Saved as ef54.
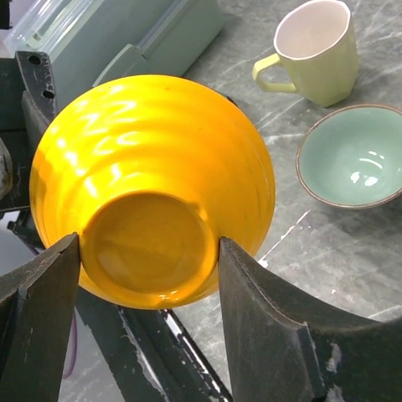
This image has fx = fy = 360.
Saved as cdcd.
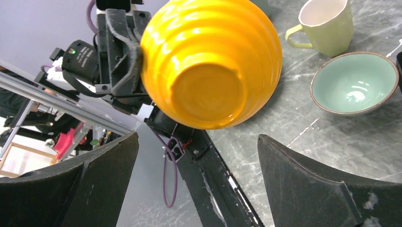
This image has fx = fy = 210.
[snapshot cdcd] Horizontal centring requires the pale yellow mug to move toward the left.
